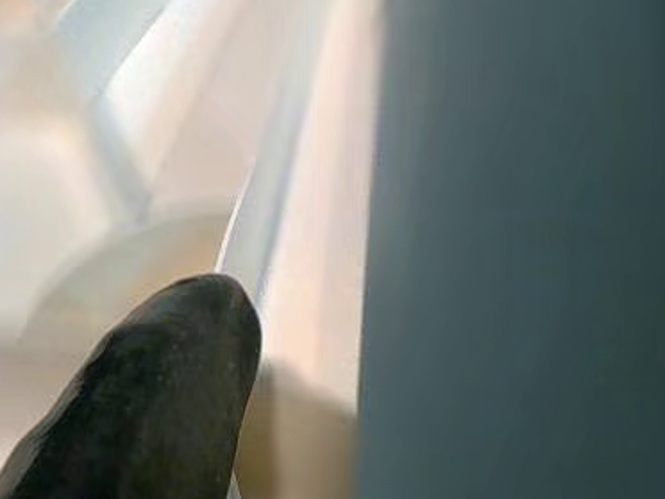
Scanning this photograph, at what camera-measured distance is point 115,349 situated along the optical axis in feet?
0.259

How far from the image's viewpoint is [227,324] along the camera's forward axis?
3.59 inches

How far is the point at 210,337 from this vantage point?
0.078 meters

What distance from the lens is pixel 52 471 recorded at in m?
0.064

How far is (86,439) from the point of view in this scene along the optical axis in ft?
0.221

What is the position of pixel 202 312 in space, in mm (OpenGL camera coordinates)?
(-14, -7, -82)

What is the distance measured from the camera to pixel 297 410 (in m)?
0.109

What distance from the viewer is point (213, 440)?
7.9 cm

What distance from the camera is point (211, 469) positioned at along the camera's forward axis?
8.0 centimetres

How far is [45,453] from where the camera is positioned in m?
0.066
